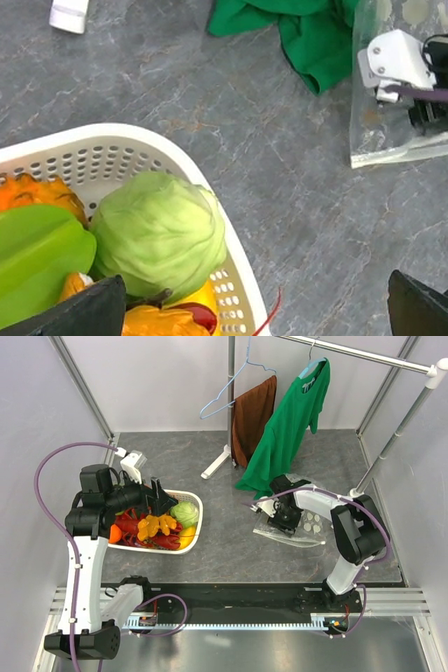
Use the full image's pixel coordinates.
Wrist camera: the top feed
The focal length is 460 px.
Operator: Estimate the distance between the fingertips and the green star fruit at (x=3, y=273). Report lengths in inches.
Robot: The green star fruit at (x=3, y=273) is 6.0 inches away.
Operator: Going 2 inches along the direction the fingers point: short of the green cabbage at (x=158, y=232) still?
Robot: Yes
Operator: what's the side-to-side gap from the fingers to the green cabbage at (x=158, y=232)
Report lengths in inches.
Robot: 2.3 inches left, roughly.
